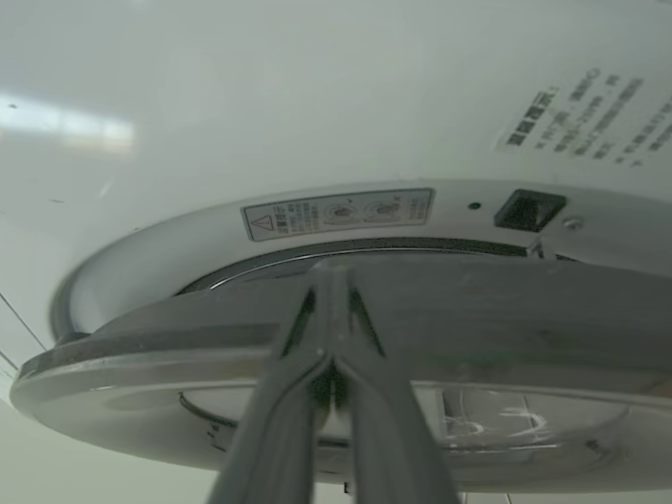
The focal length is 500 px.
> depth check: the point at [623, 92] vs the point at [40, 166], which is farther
The point at [40, 166]
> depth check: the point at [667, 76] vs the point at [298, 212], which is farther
The point at [298, 212]
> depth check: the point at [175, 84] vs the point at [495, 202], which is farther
The point at [495, 202]
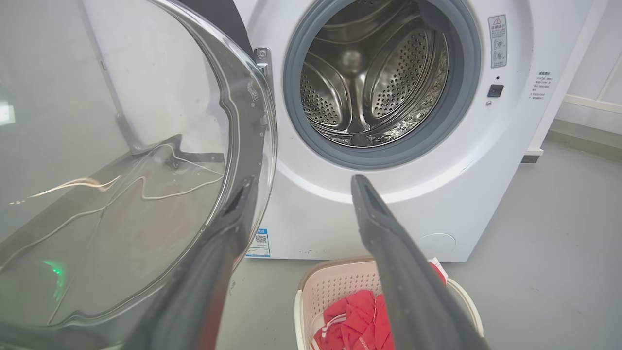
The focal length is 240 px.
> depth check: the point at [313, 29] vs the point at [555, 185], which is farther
The point at [555, 185]
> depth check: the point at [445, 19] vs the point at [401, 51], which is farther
The point at [401, 51]
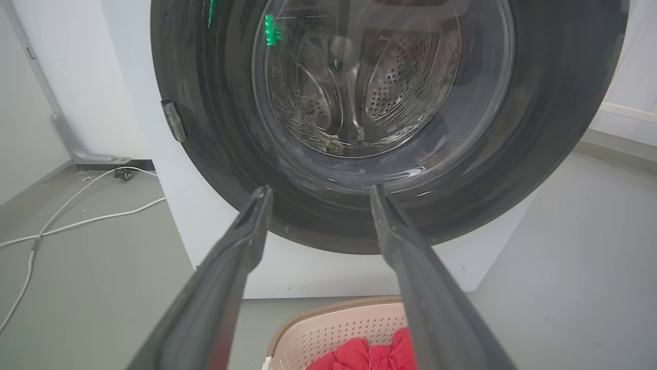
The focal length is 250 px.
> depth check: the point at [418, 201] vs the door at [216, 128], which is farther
The point at [418, 201]
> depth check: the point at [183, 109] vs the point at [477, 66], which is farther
The point at [477, 66]
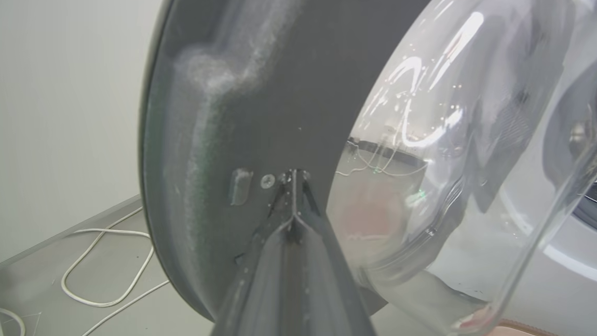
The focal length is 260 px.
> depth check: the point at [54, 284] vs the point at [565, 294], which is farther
The point at [54, 284]
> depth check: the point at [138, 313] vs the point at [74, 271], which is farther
The point at [74, 271]
